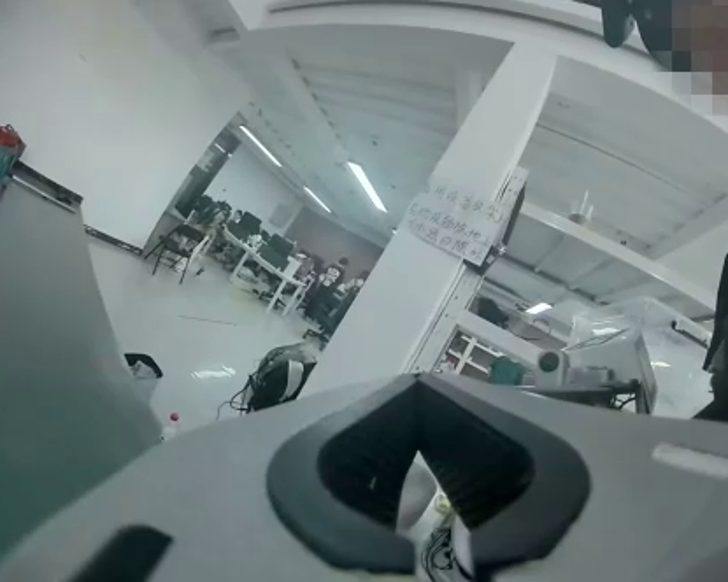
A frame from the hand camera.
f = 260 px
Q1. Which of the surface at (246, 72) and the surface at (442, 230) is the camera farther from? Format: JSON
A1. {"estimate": "surface at (246, 72)"}

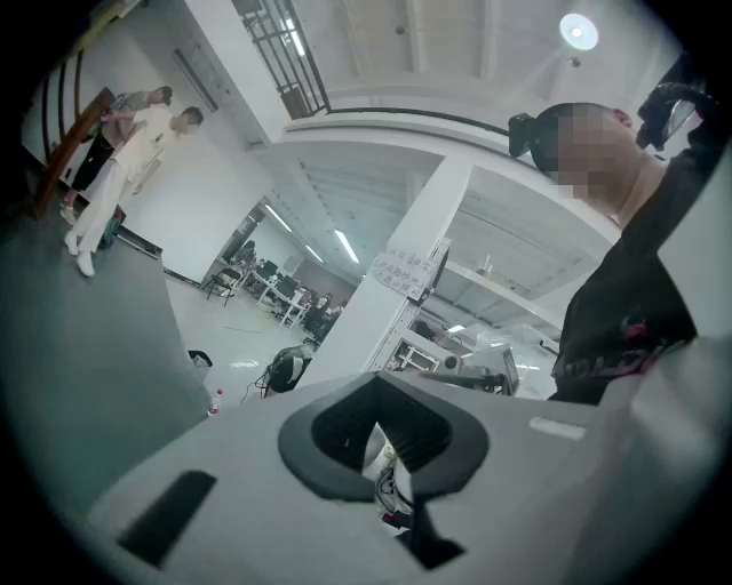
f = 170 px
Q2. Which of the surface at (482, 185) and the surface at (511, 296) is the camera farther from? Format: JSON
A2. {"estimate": "surface at (482, 185)"}

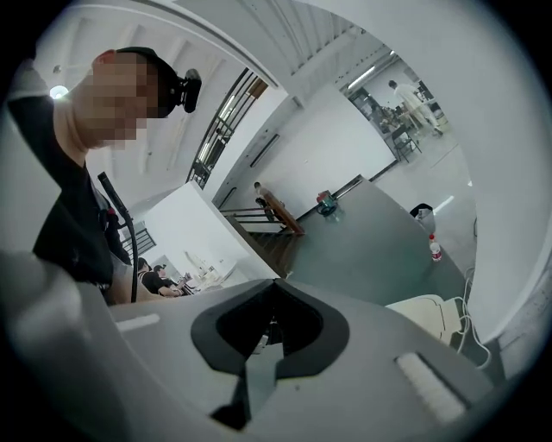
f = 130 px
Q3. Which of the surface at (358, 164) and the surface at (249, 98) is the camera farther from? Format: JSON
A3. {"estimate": "surface at (358, 164)"}

